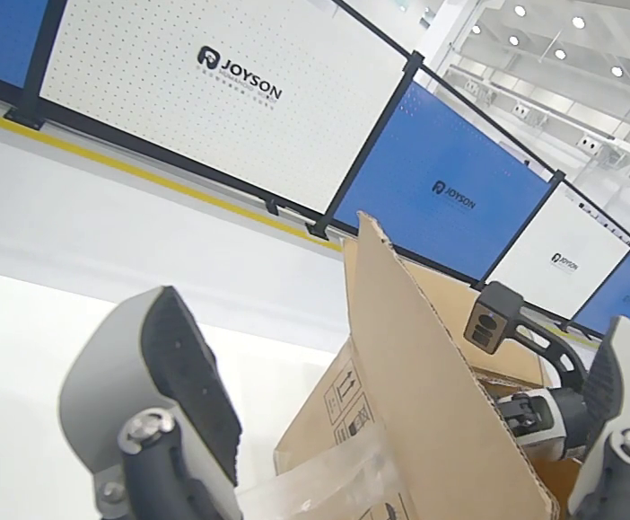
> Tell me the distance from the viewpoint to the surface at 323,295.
Around 2.116 m.
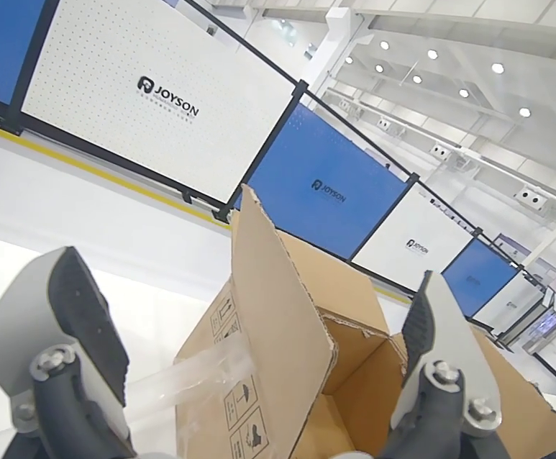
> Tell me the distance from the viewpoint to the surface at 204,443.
Around 0.312 m.
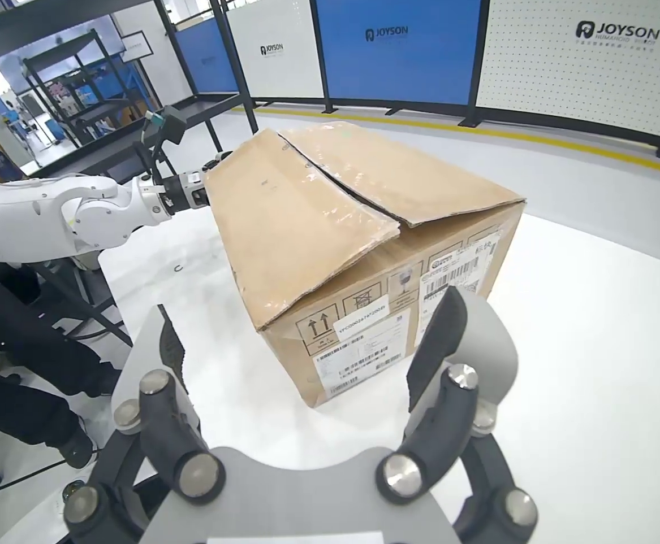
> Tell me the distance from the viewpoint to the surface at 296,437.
Around 0.282 m.
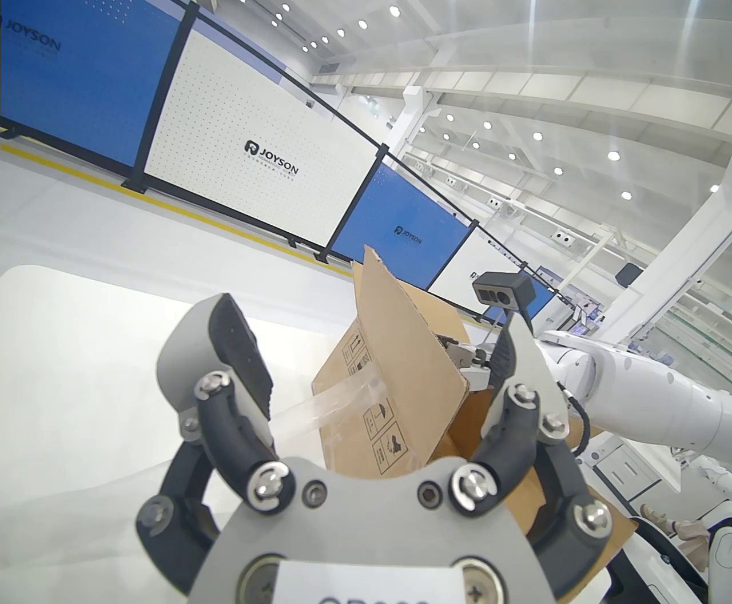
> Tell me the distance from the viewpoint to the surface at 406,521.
Around 0.061 m.
